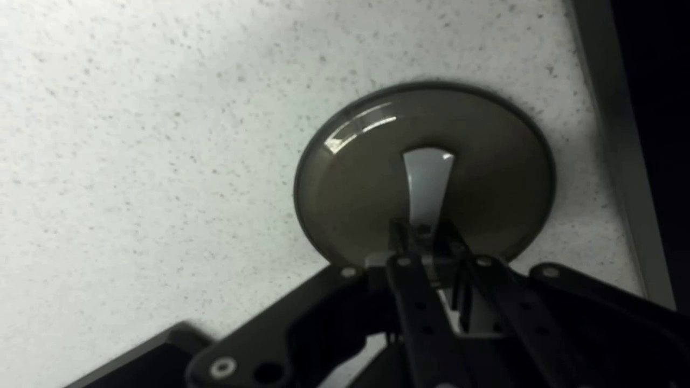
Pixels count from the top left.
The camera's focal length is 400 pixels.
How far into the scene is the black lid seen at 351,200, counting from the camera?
Approximately 169mm.
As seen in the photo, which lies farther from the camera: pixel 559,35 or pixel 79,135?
Pixel 79,135 is the farther one.
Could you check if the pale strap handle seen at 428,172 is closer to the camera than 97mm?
No
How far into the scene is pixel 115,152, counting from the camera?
Approximately 175mm.
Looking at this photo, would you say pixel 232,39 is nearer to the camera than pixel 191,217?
Yes
